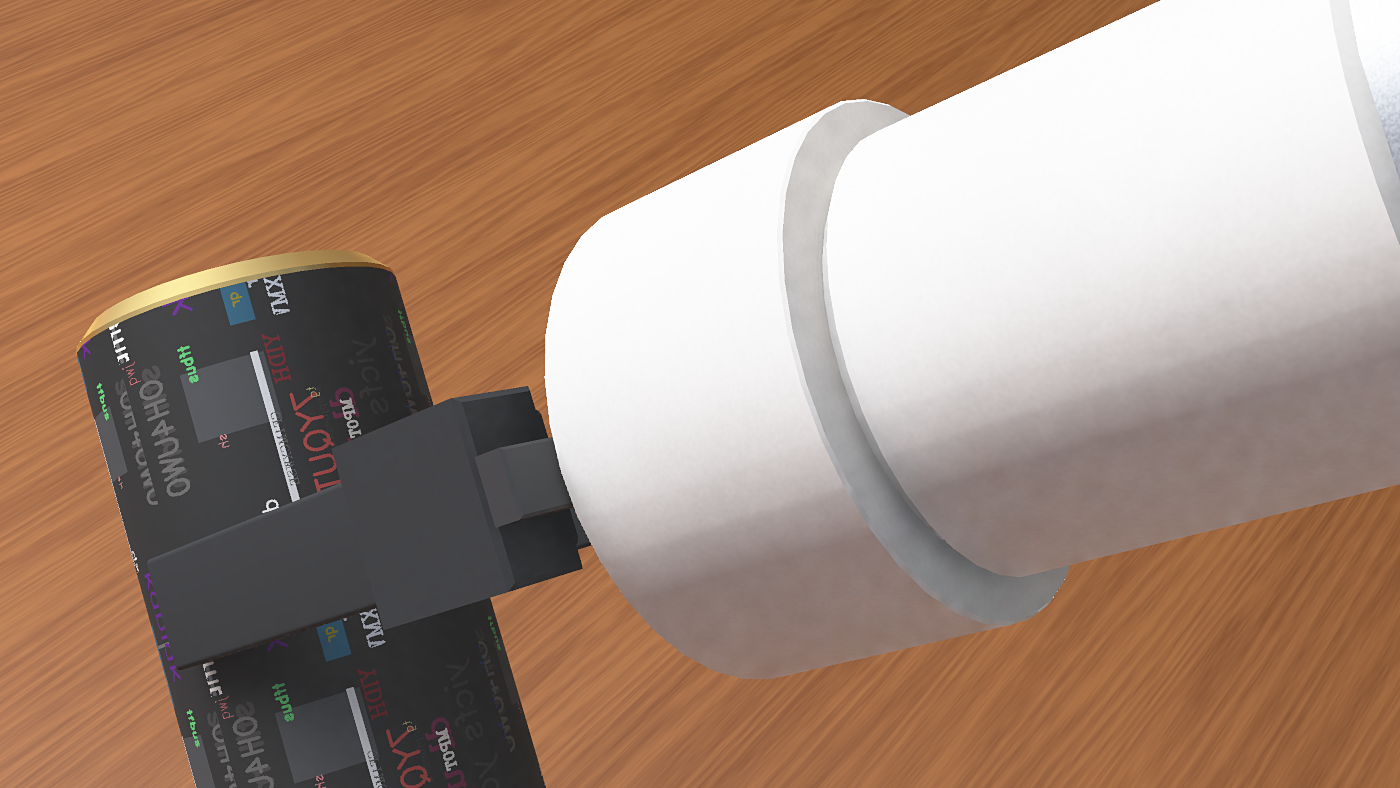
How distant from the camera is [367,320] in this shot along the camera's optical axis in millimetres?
314

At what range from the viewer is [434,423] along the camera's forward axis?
230 millimetres

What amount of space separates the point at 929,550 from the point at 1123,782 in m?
0.516

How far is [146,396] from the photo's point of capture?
301 mm

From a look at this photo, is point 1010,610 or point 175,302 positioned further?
point 175,302

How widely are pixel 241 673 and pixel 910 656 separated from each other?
0.492 metres

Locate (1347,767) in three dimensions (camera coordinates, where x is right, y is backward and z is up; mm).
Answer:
(282, -691, -163)

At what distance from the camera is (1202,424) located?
18.7 cm

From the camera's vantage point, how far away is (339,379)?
0.305 meters

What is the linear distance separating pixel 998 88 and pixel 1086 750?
546mm

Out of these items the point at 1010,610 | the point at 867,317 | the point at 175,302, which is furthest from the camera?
the point at 175,302

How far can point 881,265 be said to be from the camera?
0.205m

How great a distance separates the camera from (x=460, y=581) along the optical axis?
0.230m

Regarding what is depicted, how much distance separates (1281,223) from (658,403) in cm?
8.5

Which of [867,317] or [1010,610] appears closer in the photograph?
[867,317]

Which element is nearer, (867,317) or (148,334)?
(867,317)

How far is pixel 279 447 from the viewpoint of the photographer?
0.976 ft

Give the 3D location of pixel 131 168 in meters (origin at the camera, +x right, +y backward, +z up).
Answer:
(-0.401, -1.118, 0.159)

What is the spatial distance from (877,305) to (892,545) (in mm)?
32

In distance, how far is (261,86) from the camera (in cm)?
121.4

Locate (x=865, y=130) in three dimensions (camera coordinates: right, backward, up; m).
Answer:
(0.025, -0.236, 0.039)

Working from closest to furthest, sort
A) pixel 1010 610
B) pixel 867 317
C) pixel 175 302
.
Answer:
1. pixel 867 317
2. pixel 1010 610
3. pixel 175 302

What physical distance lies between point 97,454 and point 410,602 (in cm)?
69.6
